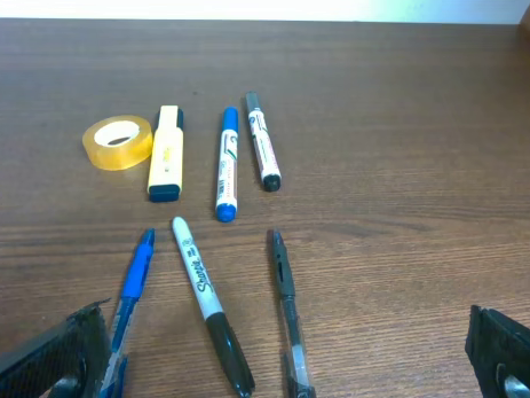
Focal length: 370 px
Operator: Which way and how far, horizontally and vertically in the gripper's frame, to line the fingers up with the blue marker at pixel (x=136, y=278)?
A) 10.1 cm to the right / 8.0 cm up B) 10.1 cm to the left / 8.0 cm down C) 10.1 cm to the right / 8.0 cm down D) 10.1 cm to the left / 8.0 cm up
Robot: B
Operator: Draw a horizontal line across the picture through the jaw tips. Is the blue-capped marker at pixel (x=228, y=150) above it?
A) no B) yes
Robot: B
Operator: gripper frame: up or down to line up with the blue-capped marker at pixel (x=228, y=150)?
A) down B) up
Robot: A
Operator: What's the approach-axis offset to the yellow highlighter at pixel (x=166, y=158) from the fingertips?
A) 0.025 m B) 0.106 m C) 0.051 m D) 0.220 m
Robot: D
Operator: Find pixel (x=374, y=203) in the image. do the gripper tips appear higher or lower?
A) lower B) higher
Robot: A
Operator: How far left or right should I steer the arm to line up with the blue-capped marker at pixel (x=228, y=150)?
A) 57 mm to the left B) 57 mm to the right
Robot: A
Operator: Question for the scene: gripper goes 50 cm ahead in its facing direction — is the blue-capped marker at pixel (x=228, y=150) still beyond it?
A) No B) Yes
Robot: A
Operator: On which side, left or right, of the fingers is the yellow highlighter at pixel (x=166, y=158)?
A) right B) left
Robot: B
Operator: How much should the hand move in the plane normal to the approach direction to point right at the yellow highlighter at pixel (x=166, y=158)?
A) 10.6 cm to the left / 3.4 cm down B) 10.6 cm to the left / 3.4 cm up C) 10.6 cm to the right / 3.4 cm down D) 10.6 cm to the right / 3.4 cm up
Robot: A
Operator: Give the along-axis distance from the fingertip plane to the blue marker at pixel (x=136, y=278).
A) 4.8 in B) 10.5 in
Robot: A
